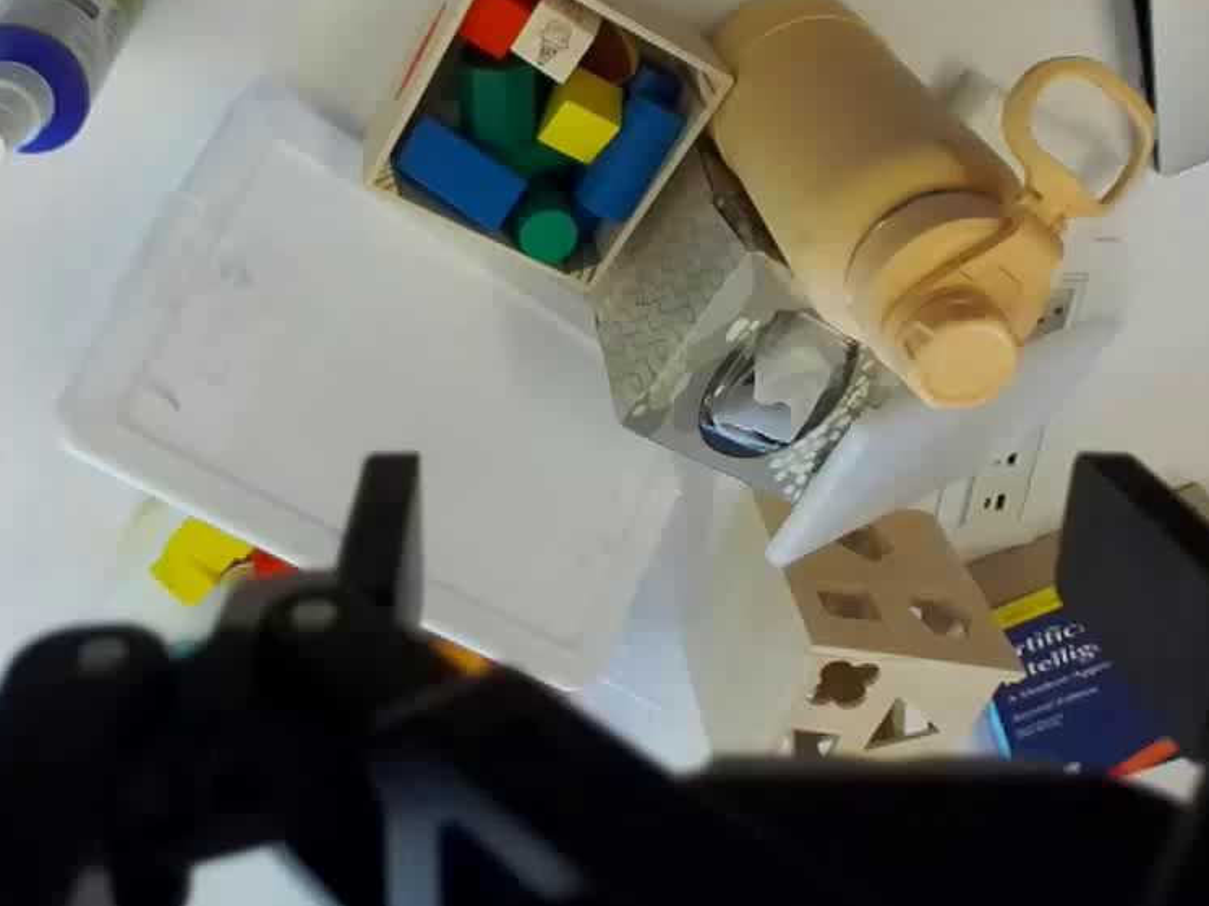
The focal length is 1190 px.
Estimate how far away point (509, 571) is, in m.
0.666
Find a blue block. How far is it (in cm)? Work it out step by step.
Position in the image: (444, 162)
Opposite edges: (406, 139), (513, 209)
Apparent size = √((513 - 406)² + (209 - 139)²) = 128 px
True size ≈ 6.2 cm
Distance = focal length · true size / apparent size = 1190 · 6.2 / 128 = 57.6 cm
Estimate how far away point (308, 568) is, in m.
0.596
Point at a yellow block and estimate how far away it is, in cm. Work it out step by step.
Position in the image: (581, 122)
Opposite edges: (564, 155), (602, 78)
Apparent size = √((602 - 564)² + (155 - 78)²) = 86 px
True size ≈ 4.1 cm
Distance = focal length · true size / apparent size = 1190 · 4.1 / 86 = 56.7 cm
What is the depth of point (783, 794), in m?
0.093
